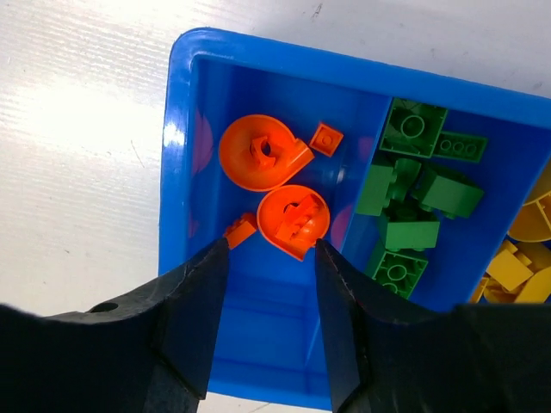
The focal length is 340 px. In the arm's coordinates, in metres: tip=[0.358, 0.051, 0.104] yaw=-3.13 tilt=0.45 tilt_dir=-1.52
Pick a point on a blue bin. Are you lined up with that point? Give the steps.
Blue bin: pixel (226, 77)
Where the gripper would land: (277, 188)
Error right in the image ≈ -0.029 m
Error up in the image ≈ 0.065 m
Image right, in the arm's axes = (cos(yaw), sin(yaw)) = (cos(-3.13), sin(-3.13)) = (-1.000, -0.012)
Image up, in the arm's axes = (-sin(yaw), cos(yaw)) = (0.012, -1.000)
Move = error right · image right + error up · image up = -0.029 · (-1.000, -0.012) + 0.065 · (0.012, -1.000) = (0.030, -0.065) m
Goal = tip + move = (0.358, 0.051) + (0.030, -0.065) = (0.388, -0.014) m
Length of the move = √(0.030² + (-0.065)²) = 0.072 m
Lined up (within 0.02 m)? 0.072 ≥ 0.02, so no
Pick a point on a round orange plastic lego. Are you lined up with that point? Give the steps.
Round orange plastic lego: pixel (294, 217)
Where the gripper would land: (277, 188)
Error right in the image ≈ 0.011 m
Error up in the image ≈ -0.020 m
Image right, in the arm's axes = (cos(yaw), sin(yaw)) = (cos(-3.13), sin(-3.13)) = (-1.000, -0.012)
Image up, in the arm's axes = (-sin(yaw), cos(yaw)) = (0.012, -1.000)
Move = error right · image right + error up · image up = 0.011 · (-1.000, -0.012) + (-0.020) · (0.012, -1.000) = (-0.011, 0.020) m
Goal = tip + move = (0.358, 0.051) + (-0.011, 0.020) = (0.347, 0.071) m
Length of the move = √((-0.011)² + 0.020²) = 0.023 m
Lined up (within 0.02 m)? 0.023 ≥ 0.02, so no
